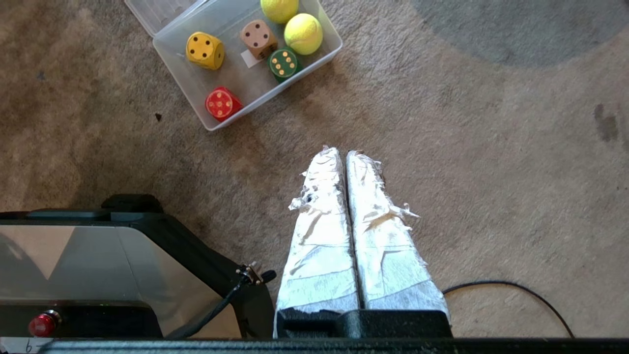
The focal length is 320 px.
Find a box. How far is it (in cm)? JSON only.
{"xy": [171, 18], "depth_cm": 58.8}
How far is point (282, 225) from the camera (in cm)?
62.0
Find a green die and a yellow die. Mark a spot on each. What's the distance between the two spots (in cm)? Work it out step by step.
Green die: at (285, 65), depth ≈ 54.0 cm
Yellow die: at (204, 47), depth ≈ 53.7 cm
Offset across the image ≈ 14.2 cm
Depth offset = 54.0 - 53.7 = 0.3 cm
Distance = √(offset across the image² + depth offset²) = √(14.2² + 0.3²) = 14.2 cm
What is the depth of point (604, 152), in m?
0.61
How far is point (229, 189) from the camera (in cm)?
61.5
